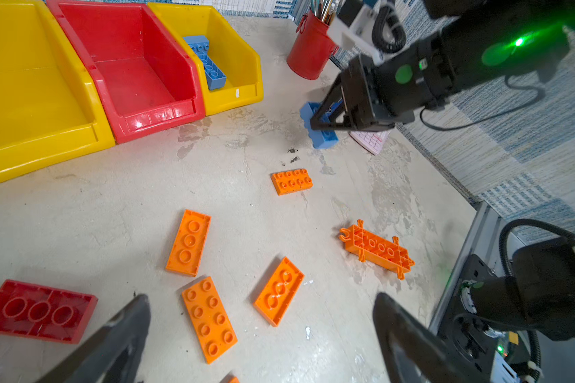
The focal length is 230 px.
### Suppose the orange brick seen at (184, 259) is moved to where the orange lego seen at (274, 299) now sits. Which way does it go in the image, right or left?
Right.

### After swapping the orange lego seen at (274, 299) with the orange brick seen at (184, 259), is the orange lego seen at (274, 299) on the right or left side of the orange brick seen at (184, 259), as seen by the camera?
Left.

